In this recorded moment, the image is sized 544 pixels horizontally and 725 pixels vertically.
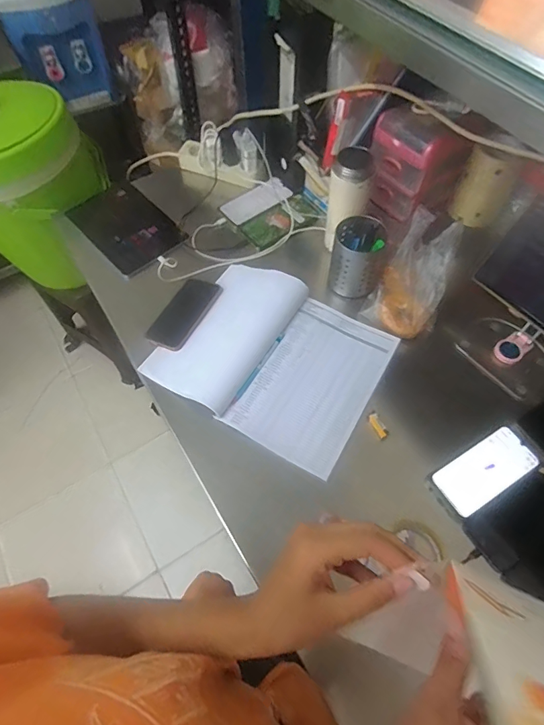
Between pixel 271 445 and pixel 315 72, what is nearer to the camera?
pixel 271 445

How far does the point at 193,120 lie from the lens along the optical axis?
1306 millimetres

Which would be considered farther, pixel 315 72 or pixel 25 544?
pixel 25 544

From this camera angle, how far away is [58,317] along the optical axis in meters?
1.656

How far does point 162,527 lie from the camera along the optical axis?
50.86 inches

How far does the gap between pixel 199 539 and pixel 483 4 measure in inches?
58.73

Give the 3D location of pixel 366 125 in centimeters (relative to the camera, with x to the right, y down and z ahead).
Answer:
(17.2, -43.1, 77.1)

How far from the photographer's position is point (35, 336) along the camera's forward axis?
1633 mm

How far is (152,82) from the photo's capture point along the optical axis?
4.430 feet

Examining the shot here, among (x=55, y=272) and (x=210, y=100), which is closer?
(x=55, y=272)

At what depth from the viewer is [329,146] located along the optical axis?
0.778 meters

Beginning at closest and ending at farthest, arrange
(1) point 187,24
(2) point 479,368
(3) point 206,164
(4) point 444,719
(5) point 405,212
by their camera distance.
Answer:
(4) point 444,719
(2) point 479,368
(5) point 405,212
(3) point 206,164
(1) point 187,24

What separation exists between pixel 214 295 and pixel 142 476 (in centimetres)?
79.6

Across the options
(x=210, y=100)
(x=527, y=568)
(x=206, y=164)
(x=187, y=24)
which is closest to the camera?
(x=527, y=568)

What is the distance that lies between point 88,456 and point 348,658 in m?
1.155

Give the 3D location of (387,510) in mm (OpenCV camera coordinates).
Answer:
(177, 228, 652)

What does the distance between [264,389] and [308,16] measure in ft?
2.025

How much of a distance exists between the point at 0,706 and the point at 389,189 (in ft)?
2.815

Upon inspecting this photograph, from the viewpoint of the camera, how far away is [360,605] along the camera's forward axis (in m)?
0.282

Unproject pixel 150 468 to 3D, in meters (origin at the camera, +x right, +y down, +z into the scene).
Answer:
(-0.390, 0.343, 1.364)

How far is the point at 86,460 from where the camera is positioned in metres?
1.533

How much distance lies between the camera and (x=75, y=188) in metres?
1.016

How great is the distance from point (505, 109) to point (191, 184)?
0.682 meters
